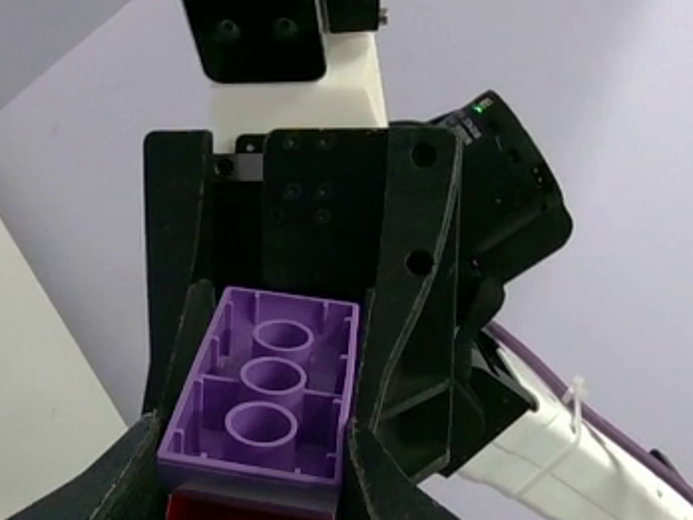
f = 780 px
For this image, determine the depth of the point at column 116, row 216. 91.5 centimetres.
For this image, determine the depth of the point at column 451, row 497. 85.0 centimetres.
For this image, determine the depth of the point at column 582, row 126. 84.4 centimetres.
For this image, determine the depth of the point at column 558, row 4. 84.7 centimetres.
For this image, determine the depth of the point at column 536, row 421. 37.5 centimetres.
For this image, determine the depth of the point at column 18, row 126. 93.5 centimetres.
